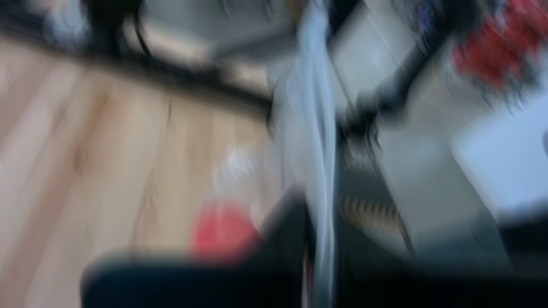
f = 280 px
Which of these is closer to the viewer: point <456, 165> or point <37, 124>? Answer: point <37, 124>
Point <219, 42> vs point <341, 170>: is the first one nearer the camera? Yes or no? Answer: no
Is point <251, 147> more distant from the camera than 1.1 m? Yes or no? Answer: no
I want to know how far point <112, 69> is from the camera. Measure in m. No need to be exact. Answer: 0.5 m
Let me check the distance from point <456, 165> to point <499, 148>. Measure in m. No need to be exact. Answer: 0.4 m
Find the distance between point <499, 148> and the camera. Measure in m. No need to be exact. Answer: 2.9 m
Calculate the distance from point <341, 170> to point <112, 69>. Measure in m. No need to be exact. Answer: 1.6 m
